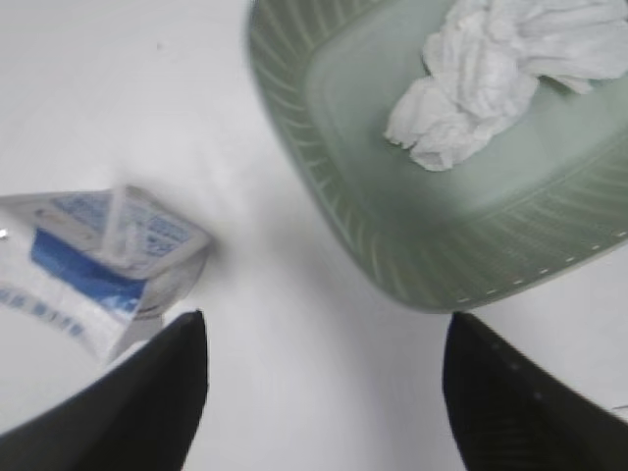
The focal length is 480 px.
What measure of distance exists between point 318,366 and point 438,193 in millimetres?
124

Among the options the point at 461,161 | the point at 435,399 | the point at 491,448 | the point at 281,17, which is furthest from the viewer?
the point at 435,399

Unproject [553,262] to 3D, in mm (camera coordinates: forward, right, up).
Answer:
(202, 99, -18)

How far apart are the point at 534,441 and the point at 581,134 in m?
0.236

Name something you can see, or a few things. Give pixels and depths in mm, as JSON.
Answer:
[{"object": "basket", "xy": [461, 246], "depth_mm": 247}]

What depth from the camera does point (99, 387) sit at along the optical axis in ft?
0.276

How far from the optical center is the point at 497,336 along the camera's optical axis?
105 mm

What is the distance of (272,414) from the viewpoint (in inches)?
11.45

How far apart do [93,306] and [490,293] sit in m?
0.149

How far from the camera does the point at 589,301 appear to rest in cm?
28.8

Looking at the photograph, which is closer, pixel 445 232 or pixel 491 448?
pixel 491 448

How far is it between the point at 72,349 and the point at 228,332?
0.302 ft

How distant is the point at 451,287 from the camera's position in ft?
0.681

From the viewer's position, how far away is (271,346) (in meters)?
0.288

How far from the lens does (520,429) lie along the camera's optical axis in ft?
0.261

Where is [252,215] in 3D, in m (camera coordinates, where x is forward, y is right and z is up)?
(0.281, -0.038, 0.003)

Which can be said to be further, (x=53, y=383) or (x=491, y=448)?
(x=53, y=383)

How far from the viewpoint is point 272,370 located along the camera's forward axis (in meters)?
0.289
